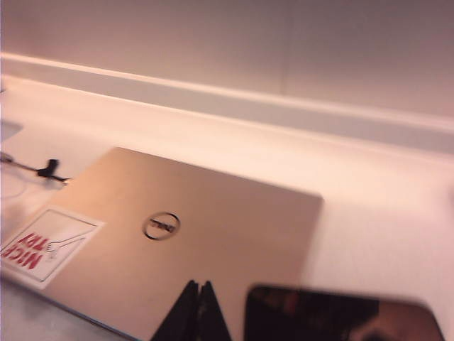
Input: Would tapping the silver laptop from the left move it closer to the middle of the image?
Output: Yes
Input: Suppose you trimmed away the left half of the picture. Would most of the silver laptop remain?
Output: No
